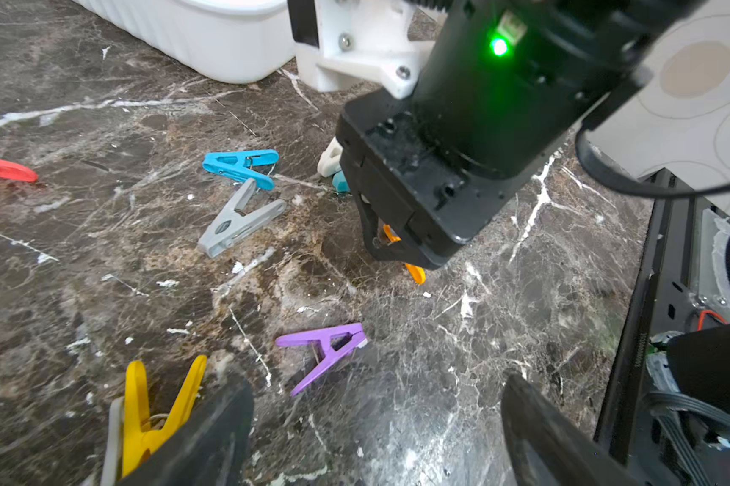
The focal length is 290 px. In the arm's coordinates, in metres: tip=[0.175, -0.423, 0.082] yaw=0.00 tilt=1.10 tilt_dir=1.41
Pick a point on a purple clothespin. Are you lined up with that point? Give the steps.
Purple clothespin: at (324, 352)
Where the gripper would land, going straight down: (335, 410)
Error right in the image ~ -0.010 m
Error up in the image ~ 0.025 m
Image right, in the arm's axes = (cos(yaw), sin(yaw)) = (cos(0.00), sin(0.00)) = (1.000, 0.000)
Image up, in the arm's axes = (-sin(yaw), cos(yaw)) = (0.000, 1.000)
Move = error right * image right + error up * image up = -0.010 * (1.000, 0.000) + 0.025 * (0.000, 1.000) = (-0.010, 0.025) m
New position = tip + move = (0.175, -0.423) + (-0.010, 0.025) = (0.165, -0.398) m
Distance to move = sqrt((-0.010)**2 + 0.025**2) = 0.027 m
Lined up (within 0.02 m)? 0.027 >= 0.02, so no
